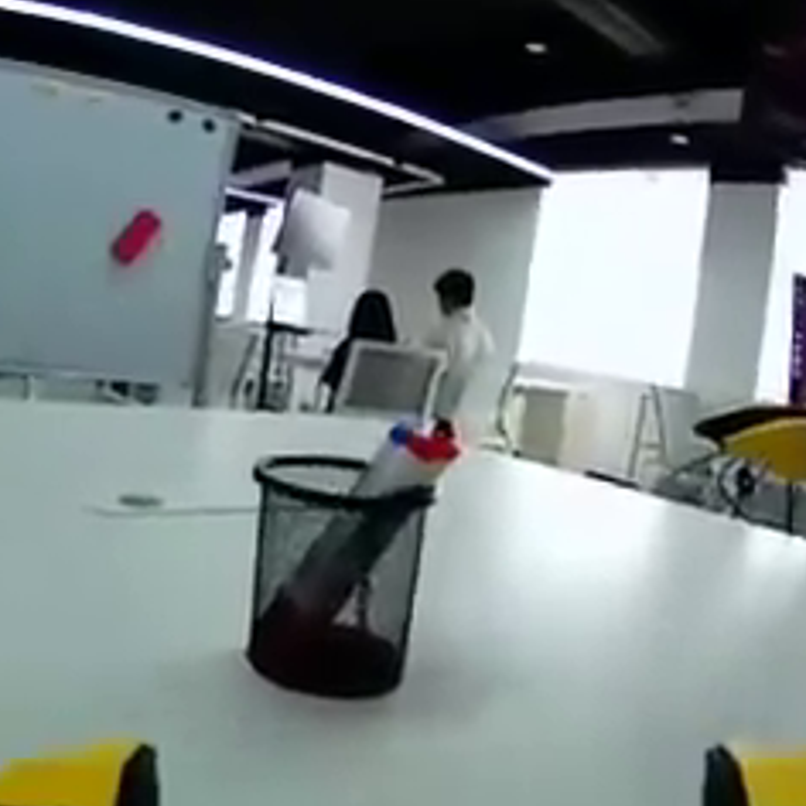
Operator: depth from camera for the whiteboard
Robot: 1147 millimeters
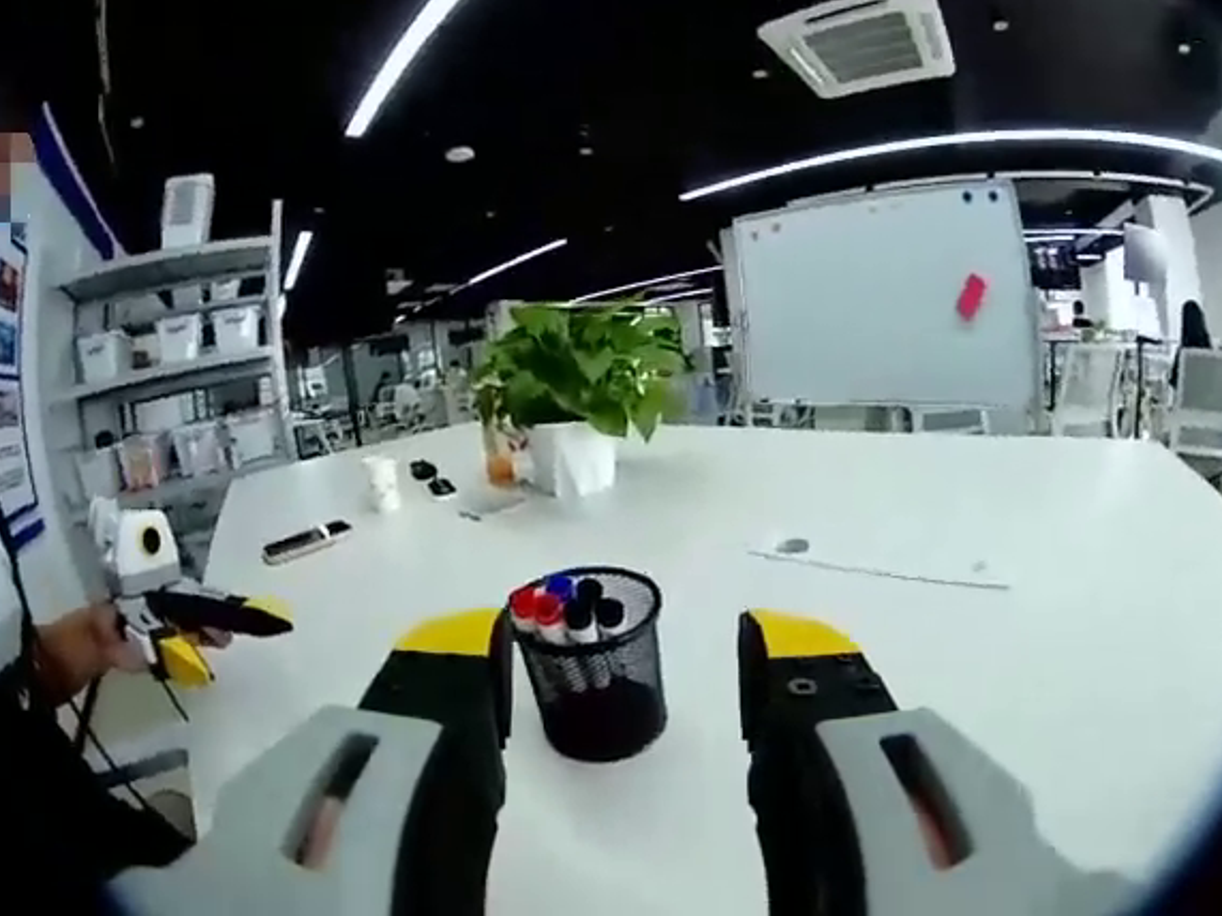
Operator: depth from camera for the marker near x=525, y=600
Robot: 202 millimeters
